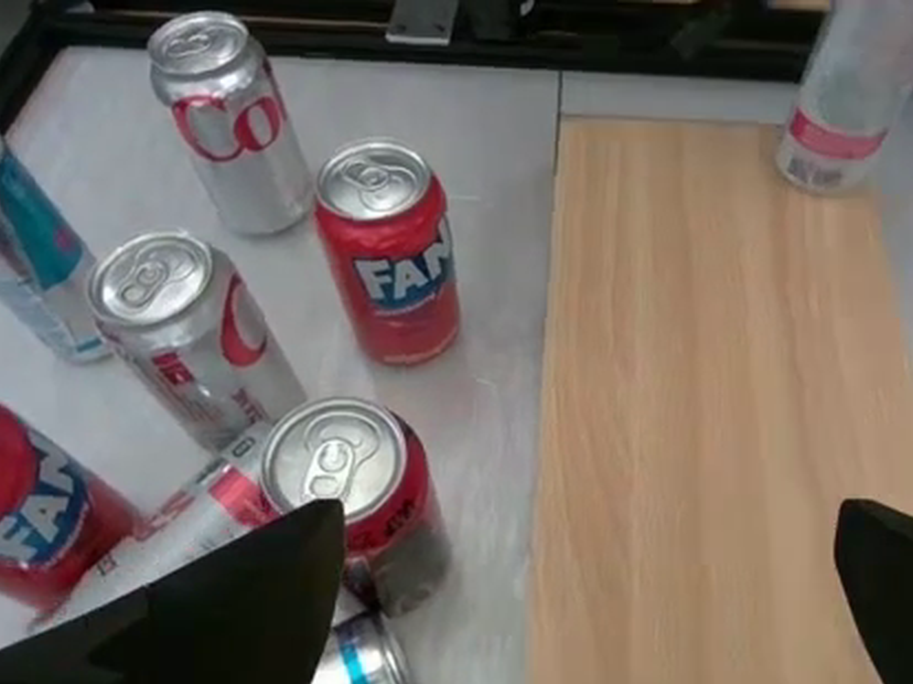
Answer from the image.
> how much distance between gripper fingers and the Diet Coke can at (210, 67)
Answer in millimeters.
380 millimeters
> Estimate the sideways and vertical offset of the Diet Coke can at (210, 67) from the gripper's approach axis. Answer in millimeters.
177 millimeters left / 96 millimeters up
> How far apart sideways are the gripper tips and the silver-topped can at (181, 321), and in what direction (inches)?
6.0 inches left
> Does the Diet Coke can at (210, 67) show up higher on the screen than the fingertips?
yes
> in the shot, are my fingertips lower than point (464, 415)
yes
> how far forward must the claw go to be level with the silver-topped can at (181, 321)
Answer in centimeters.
19.8 centimeters
